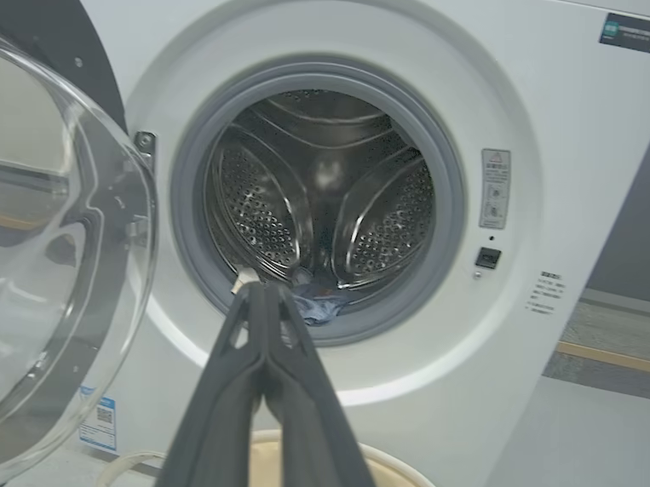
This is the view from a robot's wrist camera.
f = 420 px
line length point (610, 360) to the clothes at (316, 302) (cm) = 104.1
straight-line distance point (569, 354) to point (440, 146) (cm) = 102.3
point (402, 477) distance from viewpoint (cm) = 51.5
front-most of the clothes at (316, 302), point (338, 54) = point (338, 54)
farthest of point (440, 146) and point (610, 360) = point (610, 360)
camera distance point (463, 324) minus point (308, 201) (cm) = -33.5
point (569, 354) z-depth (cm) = 119.9
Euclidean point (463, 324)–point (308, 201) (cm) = 42.7
